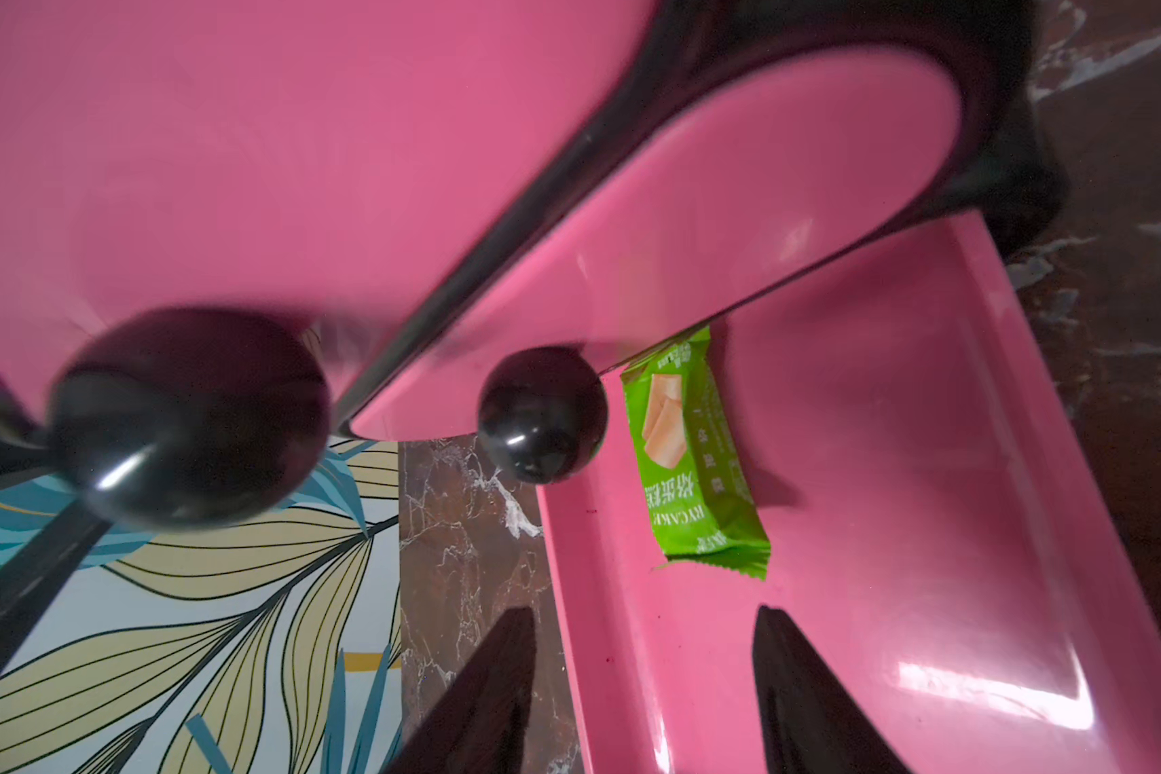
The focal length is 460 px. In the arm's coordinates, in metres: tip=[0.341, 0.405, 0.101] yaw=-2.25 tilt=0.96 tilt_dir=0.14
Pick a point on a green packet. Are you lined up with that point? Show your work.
Green packet: at (695, 463)
Where the gripper would land if it went straight down: (811, 565)
Gap right in the image ≈ -0.027 m
Gap up in the image ≈ 0.030 m
Image right, in the arm's axes = (cos(yaw), sin(yaw)) = (cos(-2.25), sin(-2.25)) = (-0.628, -0.778)
Image up, in the arm's axes = (-sin(yaw), cos(yaw)) = (0.778, -0.628)
Move = gap right × image right + gap up × image up = -0.027 × (-0.628, -0.778) + 0.030 × (0.778, -0.628) = (0.040, 0.002) m
Target = tip + move = (0.341, 0.405) + (0.040, 0.002) = (0.381, 0.407) m
Distance to move = √(0.040² + 0.002²) = 0.040 m
Lined up (within 0.02 m)? 0.040 ≥ 0.02, so no
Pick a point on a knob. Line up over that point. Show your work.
Knob: at (186, 417)
Where the gripper would land if it went straight down: (811, 565)
Gap right in the image ≈ -0.010 m
Gap up in the image ≈ 0.039 m
Image right, in the arm's axes = (cos(yaw), sin(yaw)) = (cos(-2.25), sin(-2.25)) = (-0.628, -0.778)
Image up, in the arm's axes = (-sin(yaw), cos(yaw)) = (0.778, -0.628)
Move = gap right × image right + gap up × image up = -0.010 × (-0.628, -0.778) + 0.039 × (0.778, -0.628) = (0.037, -0.017) m
Target = tip + move = (0.341, 0.405) + (0.037, -0.017) = (0.378, 0.388) m
Distance to move = √(0.037² + (-0.017)²) = 0.041 m
Lined up before the move (within 0.02 m)? 0.041 ≥ 0.02, so no
